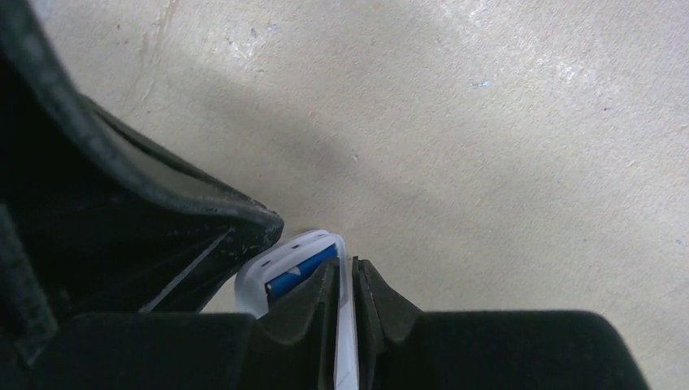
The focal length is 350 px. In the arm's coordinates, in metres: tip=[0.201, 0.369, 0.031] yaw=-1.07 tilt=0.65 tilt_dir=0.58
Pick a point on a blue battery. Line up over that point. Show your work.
Blue battery: pixel (276, 284)
Going straight down, the gripper lands at: (348, 252)
Offset right in the image ≈ -0.024 m
Offset up in the image ≈ 0.000 m
Image right, in the arm's axes = (cos(yaw), sin(yaw)) = (cos(-1.07), sin(-1.07)) = (0.480, -0.877)
Image up, in the arm's axes = (-sin(yaw), cos(yaw)) = (0.877, 0.480)
Move = offset right × image right + offset up × image up = -0.024 × (0.480, -0.877) + 0.000 × (0.877, 0.480) = (-0.012, 0.021) m
Goal = tip + move = (0.201, 0.369) + (-0.012, 0.021) = (0.189, 0.390) m
Distance to move = √((-0.012)² + 0.021²) = 0.024 m
Lined up before the move (within 0.02 m)? 0.024 ≥ 0.02, so no
